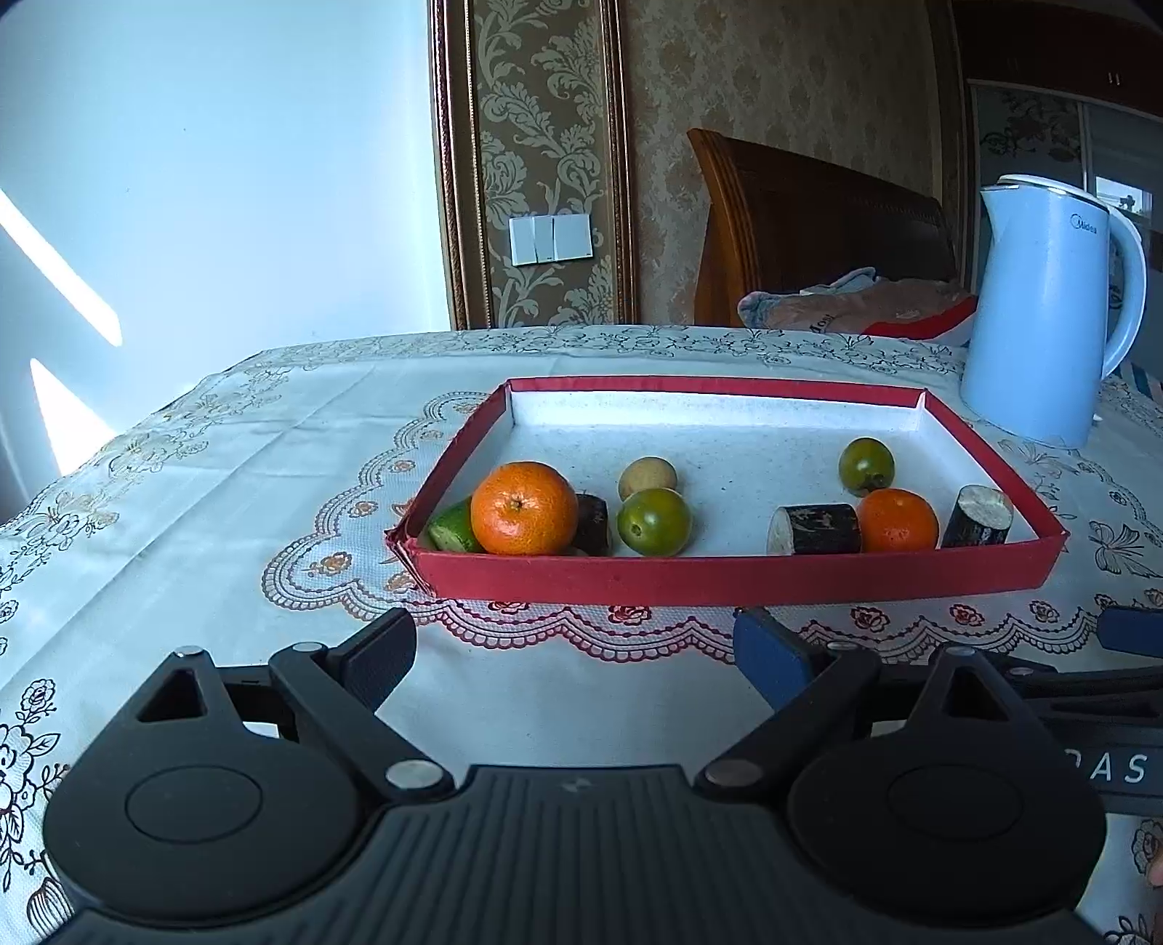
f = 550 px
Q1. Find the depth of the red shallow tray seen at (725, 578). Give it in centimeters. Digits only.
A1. 20.9

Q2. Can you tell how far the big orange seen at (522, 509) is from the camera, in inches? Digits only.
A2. 8.2

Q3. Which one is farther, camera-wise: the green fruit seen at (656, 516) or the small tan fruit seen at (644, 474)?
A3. small tan fruit

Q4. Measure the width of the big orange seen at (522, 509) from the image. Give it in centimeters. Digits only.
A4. 4.2

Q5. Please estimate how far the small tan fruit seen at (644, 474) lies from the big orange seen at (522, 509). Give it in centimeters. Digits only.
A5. 9.0

